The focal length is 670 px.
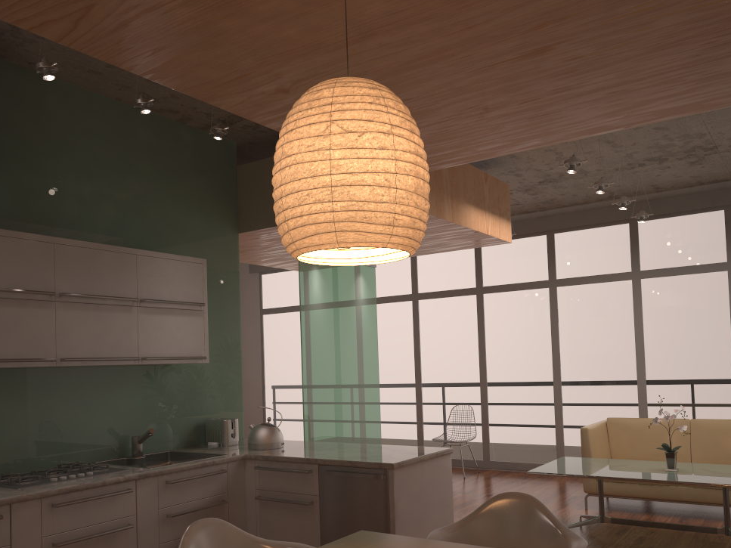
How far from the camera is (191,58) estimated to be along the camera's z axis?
115 inches

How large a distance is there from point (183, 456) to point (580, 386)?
5381 mm

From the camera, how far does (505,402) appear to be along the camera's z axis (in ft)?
28.9

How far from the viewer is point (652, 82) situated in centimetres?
332

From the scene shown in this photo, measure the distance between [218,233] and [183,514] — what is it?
2366 millimetres

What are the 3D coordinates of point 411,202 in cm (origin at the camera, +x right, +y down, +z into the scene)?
(11, -17, 164)

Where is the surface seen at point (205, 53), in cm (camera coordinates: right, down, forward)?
(-66, -91, 287)

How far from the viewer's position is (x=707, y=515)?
5.91m

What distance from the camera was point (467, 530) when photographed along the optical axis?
297 cm

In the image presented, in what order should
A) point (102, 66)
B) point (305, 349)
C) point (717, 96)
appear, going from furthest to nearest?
point (305, 349), point (102, 66), point (717, 96)

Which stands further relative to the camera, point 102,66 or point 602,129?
point 102,66

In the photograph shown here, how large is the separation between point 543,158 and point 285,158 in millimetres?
5288

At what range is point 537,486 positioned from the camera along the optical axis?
7.55m

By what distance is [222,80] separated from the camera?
3.13 metres

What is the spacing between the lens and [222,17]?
260 cm

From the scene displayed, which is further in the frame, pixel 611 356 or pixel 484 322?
pixel 484 322

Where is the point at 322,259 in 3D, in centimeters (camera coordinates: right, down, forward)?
(-12, -4, 191)

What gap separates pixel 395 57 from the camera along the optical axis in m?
2.96

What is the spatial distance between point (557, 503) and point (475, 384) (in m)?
2.64

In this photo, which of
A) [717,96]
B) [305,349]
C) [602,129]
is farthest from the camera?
[305,349]

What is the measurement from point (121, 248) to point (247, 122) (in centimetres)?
162

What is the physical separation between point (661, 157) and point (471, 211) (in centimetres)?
219

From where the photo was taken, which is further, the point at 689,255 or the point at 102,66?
the point at 689,255
